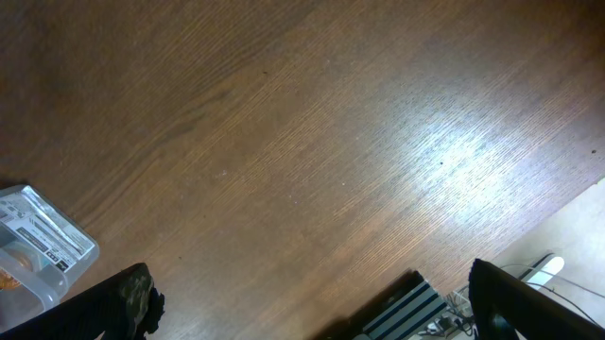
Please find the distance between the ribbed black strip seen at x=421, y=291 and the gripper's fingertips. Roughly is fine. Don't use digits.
Thirty-six centimetres.
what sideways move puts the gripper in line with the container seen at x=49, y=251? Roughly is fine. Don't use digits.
Left twenty-four centimetres.
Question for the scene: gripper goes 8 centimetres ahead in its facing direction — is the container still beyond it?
Yes.
